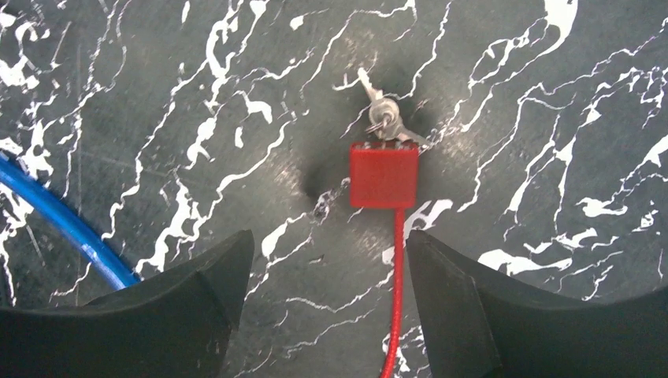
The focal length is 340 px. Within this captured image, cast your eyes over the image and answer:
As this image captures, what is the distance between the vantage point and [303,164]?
0.191 meters

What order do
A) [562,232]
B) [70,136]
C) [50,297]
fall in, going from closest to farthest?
[562,232], [70,136], [50,297]

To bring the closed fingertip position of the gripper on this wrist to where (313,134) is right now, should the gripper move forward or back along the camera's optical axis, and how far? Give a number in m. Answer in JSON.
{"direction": "forward", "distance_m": 0.036}

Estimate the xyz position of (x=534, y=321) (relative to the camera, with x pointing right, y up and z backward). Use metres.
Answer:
(0.033, -0.021, -0.055)

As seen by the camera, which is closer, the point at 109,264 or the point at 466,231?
the point at 466,231

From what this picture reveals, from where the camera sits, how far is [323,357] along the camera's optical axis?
0.748 ft

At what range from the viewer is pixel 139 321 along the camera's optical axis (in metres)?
0.062

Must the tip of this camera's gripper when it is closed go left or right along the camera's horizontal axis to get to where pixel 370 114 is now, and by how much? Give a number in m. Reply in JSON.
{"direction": "right", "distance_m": 0.026}

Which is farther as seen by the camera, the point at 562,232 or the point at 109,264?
the point at 109,264

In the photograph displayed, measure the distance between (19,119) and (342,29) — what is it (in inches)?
8.05

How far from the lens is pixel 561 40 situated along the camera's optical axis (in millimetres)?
156

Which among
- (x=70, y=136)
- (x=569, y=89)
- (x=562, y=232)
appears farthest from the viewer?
(x=70, y=136)

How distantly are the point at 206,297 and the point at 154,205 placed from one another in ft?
0.467

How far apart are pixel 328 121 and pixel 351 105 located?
0.015 metres

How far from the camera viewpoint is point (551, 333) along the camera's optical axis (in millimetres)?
52

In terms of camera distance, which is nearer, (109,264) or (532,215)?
(532,215)

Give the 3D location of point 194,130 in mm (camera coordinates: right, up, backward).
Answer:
(-80, 35, -194)

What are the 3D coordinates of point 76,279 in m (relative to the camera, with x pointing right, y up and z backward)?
(-0.182, -0.061, -0.238)

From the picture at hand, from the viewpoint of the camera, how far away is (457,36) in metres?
0.162

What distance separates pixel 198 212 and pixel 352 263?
9.9 centimetres

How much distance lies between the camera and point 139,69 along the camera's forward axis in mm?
188

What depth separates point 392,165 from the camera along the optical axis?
0.165 m

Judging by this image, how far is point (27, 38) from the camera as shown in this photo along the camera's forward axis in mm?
192

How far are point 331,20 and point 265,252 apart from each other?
0.443 ft

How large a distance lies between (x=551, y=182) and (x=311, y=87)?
5.26 inches

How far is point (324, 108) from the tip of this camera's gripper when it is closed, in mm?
69

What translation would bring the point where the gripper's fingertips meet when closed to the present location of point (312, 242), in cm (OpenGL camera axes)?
(-0.5, -1.2, -5.5)
